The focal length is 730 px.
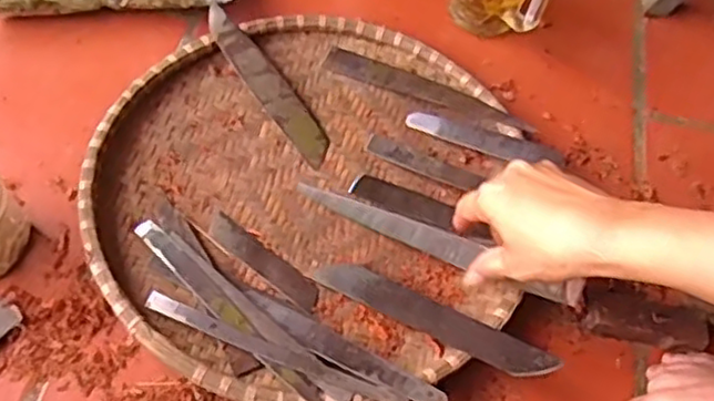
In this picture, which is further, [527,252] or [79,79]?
[79,79]

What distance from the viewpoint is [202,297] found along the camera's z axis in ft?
1.658

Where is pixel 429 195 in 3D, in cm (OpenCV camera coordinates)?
(5.8, -0.4, 58.6)

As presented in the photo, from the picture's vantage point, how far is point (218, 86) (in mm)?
623

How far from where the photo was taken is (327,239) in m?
0.556

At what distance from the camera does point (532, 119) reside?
63.6 cm

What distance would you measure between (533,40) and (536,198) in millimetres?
300

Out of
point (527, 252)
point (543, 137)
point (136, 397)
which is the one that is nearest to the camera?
point (527, 252)

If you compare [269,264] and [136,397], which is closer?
[136,397]

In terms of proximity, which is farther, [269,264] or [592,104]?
[592,104]

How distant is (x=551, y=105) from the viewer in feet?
2.125

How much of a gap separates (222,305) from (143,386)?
75 millimetres

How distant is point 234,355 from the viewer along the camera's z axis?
1.603 feet

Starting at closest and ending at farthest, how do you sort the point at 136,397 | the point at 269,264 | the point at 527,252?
the point at 527,252
the point at 136,397
the point at 269,264

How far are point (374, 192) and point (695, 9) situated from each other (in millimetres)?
390

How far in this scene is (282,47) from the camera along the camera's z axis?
0.649 m

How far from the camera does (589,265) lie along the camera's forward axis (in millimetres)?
405

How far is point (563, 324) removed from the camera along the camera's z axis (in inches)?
21.21

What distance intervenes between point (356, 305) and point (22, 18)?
40.1 centimetres

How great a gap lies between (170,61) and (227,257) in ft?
0.597

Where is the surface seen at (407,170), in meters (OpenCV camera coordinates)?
(0.040, -0.024, 0.589)

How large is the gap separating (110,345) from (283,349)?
0.123 m

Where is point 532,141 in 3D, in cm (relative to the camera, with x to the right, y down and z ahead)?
(14.2, -4.8, 59.5)
